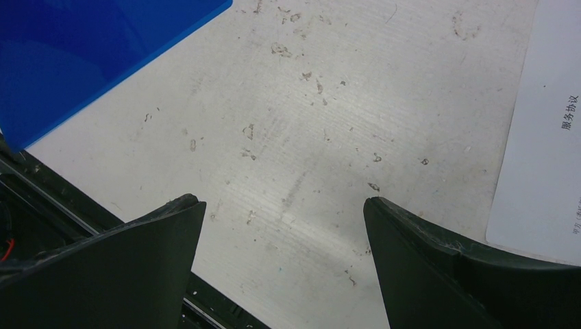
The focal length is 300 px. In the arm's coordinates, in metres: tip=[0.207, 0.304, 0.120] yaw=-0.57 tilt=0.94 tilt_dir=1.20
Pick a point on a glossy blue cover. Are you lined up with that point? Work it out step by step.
Glossy blue cover: pixel (77, 44)
Where the gripper would land, going straight down: (318, 190)
Error right in the image ≈ -0.273 m
Error up in the image ≈ 0.160 m
Image right, in the arm's axes = (cos(yaw), sin(yaw)) = (cos(-0.57), sin(-0.57)) = (0.842, -0.540)
Image up, in the arm's axes = (-sin(yaw), cos(yaw)) = (0.540, 0.842)
Move = error right × image right + error up × image up = -0.273 × (0.842, -0.540) + 0.160 × (0.540, 0.842) = (-0.143, 0.282) m
New position = tip + move = (0.207, 0.304) + (-0.143, 0.282) = (0.064, 0.586) m
Length of the move = √((-0.143)² + 0.282²) = 0.316 m
Lined up (within 0.02 m)? 0.316 ≥ 0.02, so no
